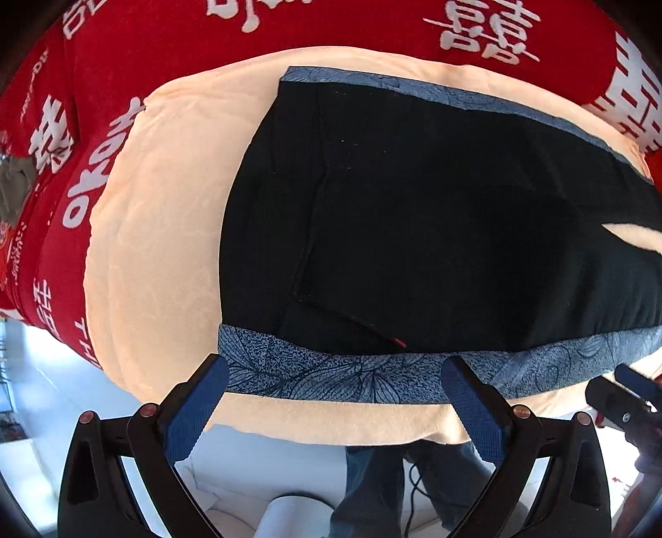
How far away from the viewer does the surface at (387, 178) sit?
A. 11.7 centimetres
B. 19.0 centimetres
B.
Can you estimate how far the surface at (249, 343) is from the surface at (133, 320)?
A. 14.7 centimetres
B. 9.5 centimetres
A.
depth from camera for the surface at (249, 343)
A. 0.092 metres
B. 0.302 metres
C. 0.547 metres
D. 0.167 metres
D.
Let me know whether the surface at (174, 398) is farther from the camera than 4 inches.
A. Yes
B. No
B.
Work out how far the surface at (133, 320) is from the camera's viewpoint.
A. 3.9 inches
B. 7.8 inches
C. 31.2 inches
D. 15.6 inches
B.
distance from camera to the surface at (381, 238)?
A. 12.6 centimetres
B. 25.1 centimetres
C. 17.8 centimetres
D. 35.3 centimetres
C.
